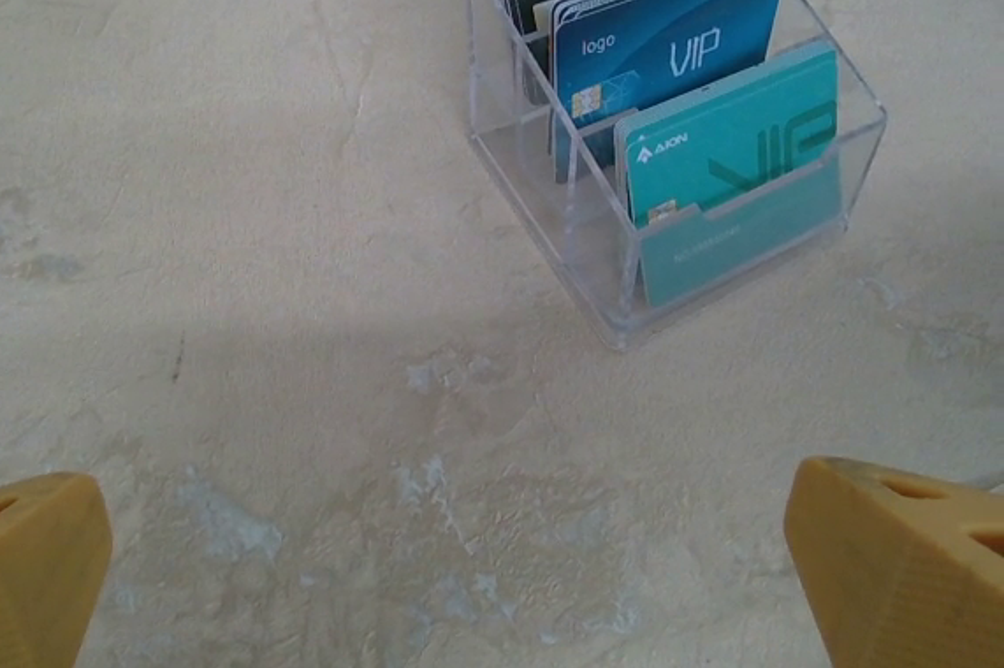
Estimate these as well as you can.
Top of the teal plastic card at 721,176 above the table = 0.053 meters
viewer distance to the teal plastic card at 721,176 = 0.213 meters
